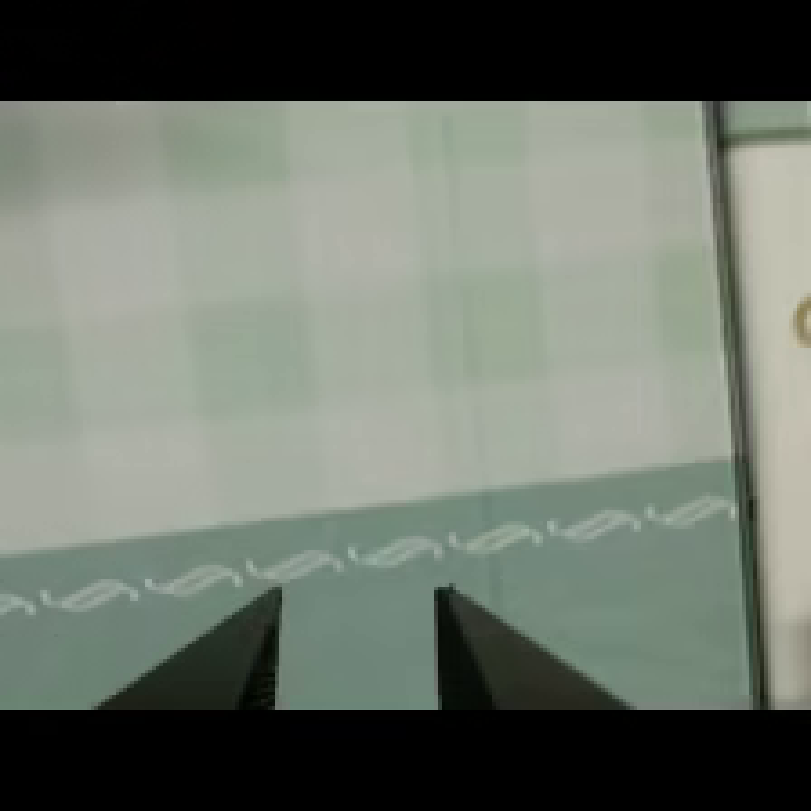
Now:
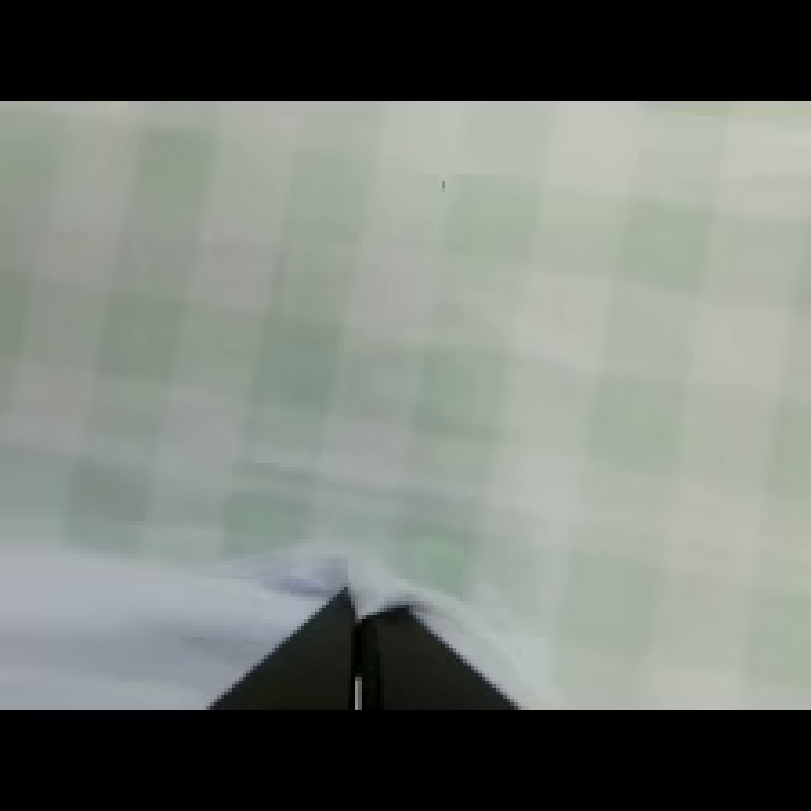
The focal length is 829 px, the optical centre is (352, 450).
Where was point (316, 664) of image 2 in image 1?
on the gripper
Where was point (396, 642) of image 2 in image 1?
on the gripper
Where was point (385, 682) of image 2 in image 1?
on the gripper
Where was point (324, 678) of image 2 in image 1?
on the gripper
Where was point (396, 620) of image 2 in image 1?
on the gripper
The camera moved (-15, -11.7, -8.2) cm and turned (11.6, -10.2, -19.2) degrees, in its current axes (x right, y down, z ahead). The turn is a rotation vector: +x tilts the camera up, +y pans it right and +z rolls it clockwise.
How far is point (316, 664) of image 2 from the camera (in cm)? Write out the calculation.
Same point in image 1: it moves with the camera, so can't triangulate
Depth by eye ≈ 14.8 cm
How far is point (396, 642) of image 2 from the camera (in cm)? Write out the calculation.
Same point in image 1: it moves with the camera, so can't triangulate
Depth by eye ≈ 15.9 cm
